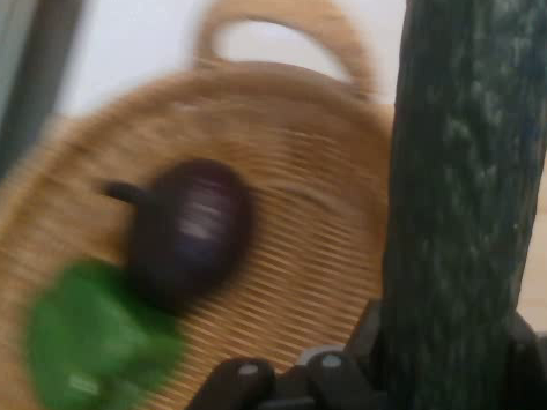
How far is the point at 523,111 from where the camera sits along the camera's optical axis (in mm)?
125

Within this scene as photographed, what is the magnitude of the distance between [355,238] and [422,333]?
0.24 meters

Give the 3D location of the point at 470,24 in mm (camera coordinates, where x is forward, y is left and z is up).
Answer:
(122, -34, 31)

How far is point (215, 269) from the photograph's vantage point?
358 millimetres

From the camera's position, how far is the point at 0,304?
0.40 m

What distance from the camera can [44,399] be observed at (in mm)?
350

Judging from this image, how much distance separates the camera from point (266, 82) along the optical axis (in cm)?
38.6

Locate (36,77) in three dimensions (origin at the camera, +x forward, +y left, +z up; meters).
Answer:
(0.489, 0.161, 0.087)

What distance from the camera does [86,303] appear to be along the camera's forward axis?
35.4cm

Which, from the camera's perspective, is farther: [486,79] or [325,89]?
[325,89]

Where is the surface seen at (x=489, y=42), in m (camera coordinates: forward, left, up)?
(0.121, -0.038, 0.028)

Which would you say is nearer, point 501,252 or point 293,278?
point 501,252

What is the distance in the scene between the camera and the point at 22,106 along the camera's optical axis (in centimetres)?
48.3

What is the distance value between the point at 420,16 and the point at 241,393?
7.6 centimetres

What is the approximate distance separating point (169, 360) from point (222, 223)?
0.258 feet

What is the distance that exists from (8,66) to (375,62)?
245 millimetres

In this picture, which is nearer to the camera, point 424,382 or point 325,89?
point 424,382

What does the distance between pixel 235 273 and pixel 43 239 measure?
11.7 cm

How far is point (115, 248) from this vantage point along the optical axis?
414 mm

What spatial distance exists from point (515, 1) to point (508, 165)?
0.095 feet

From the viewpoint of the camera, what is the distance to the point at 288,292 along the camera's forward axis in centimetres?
38.5
